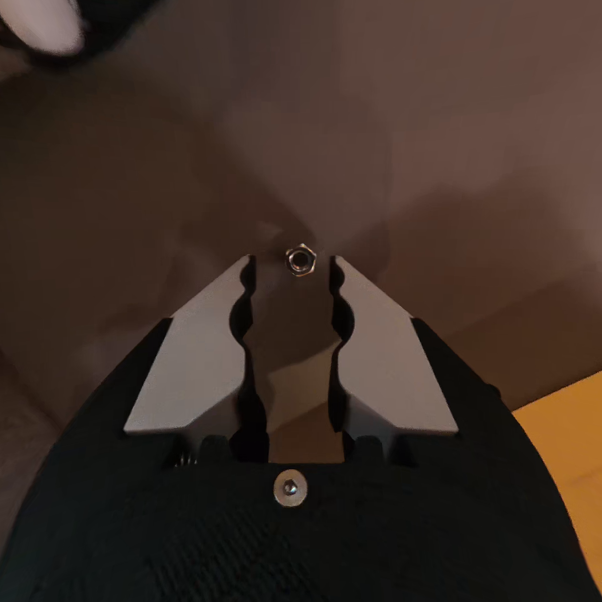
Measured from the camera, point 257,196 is 15.3 centimeters away.
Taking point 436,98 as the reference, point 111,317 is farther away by 4.4 centimeters.
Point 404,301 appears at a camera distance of 17.2 centimeters.
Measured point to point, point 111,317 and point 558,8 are 27.3 centimeters apart.
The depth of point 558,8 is 12.3 centimeters.
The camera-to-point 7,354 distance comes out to 18.9 centimeters.
